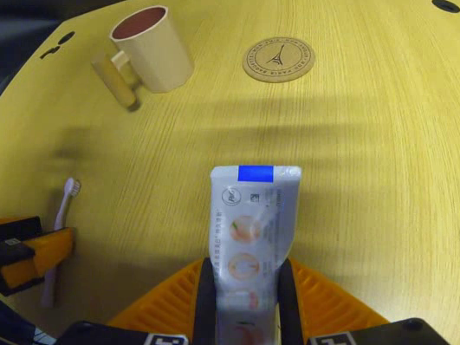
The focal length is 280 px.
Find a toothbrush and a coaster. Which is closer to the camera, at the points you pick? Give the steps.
Toothbrush: at (68, 193), depth ≈ 28.9 cm
Coaster: at (277, 59), depth ≈ 33.1 cm
Compare the depths: 28.9 < 33.1
Answer: toothbrush
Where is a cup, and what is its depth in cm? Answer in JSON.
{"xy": [152, 50], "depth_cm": 29.9}
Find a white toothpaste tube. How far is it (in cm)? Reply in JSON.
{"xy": [253, 215], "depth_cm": 12.5}
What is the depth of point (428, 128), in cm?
23.3
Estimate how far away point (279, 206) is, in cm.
12.5
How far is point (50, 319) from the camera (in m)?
0.206
